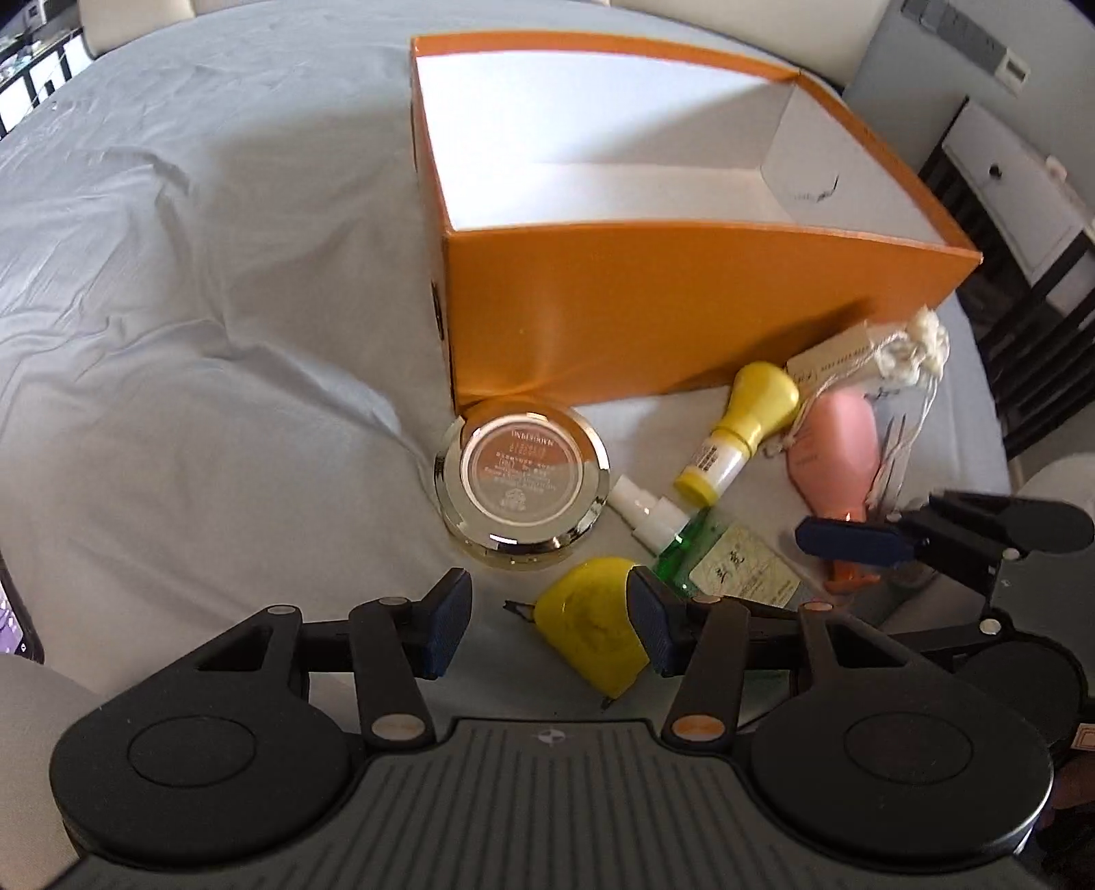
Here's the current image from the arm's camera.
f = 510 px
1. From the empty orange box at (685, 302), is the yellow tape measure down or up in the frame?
down
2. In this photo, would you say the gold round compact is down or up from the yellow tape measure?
up
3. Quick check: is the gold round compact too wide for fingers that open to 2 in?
Yes
